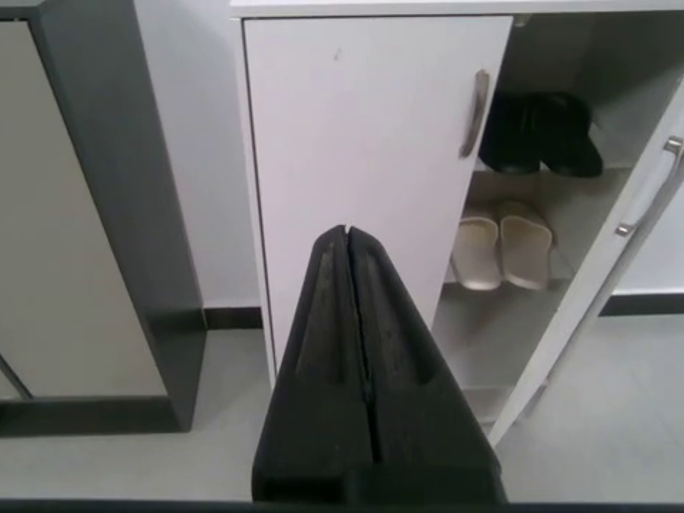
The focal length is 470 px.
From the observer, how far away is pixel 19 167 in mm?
471

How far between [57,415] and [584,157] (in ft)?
3.188

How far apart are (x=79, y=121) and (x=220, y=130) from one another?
0.312 metres

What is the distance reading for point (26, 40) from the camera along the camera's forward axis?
1.292ft

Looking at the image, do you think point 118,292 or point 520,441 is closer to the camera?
point 118,292

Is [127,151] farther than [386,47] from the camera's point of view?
Yes

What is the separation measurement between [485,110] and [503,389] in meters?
0.544

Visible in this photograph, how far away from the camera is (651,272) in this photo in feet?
3.563

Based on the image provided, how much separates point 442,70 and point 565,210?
424mm

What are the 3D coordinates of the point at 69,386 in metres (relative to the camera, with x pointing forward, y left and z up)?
(0.735, 0.454, -0.217)

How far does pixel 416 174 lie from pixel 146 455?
0.708m

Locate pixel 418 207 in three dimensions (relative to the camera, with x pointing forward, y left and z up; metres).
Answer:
(0.558, -0.088, 0.058)

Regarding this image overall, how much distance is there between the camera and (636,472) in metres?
0.884

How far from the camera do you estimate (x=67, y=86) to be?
0.437m

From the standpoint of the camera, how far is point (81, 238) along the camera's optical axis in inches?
21.33

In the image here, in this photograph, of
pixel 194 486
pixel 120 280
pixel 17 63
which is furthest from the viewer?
pixel 194 486

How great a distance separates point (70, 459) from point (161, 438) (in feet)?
0.540

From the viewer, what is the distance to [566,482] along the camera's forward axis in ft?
2.825

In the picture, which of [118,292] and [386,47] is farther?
[118,292]

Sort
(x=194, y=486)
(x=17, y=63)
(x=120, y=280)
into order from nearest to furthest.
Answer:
(x=17, y=63) < (x=120, y=280) < (x=194, y=486)

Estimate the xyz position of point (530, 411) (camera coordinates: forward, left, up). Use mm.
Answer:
(901, -355, -294)

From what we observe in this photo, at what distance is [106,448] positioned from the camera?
2.727 ft

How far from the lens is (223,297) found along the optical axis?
1004mm
